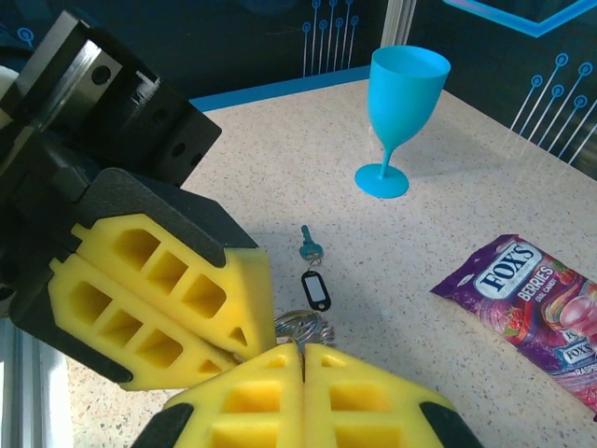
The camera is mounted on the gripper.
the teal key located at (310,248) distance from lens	0.414m
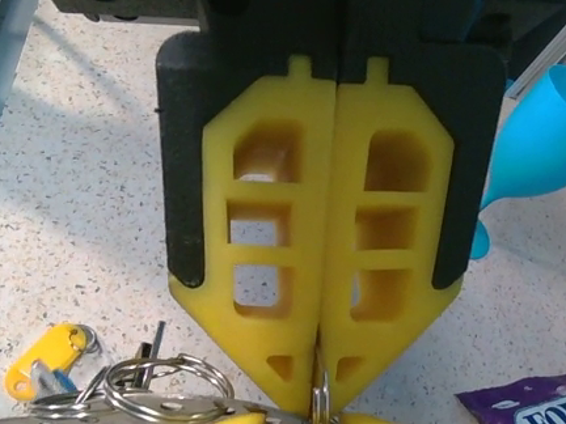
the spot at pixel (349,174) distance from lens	0.081m
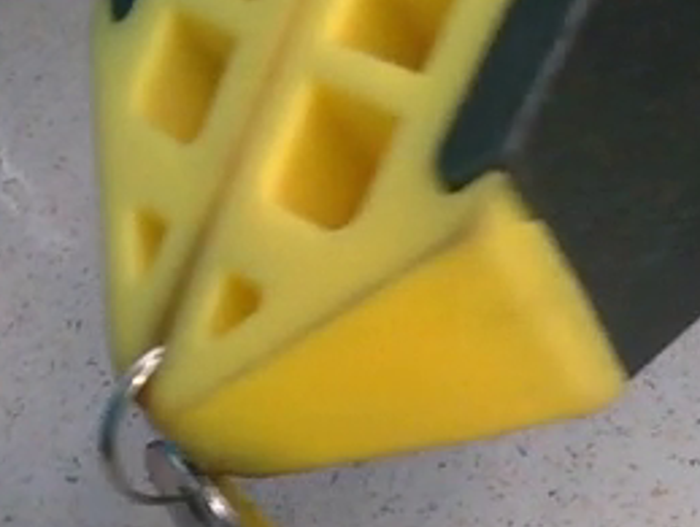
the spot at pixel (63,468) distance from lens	0.397m
